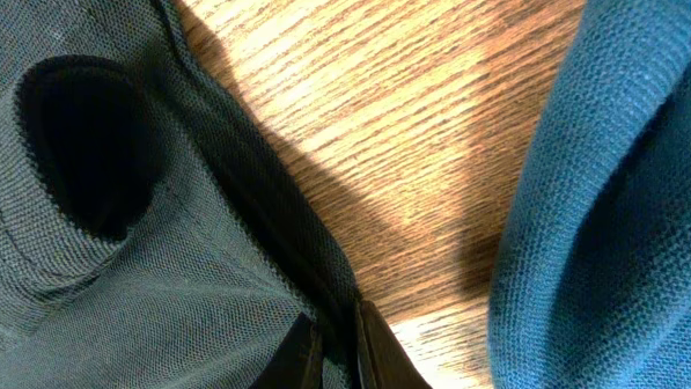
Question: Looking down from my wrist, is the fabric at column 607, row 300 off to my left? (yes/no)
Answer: no

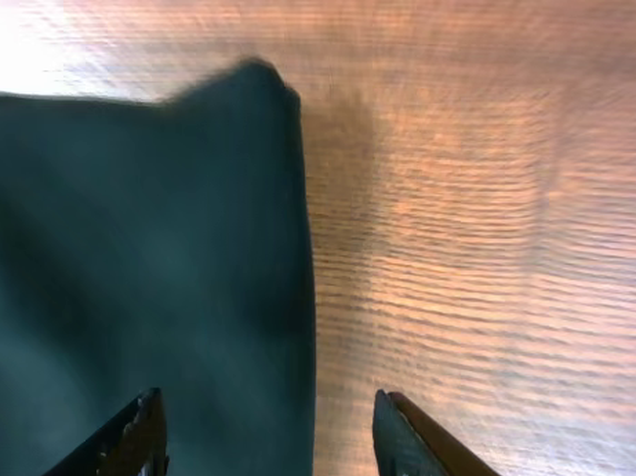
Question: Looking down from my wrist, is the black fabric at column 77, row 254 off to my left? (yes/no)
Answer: yes

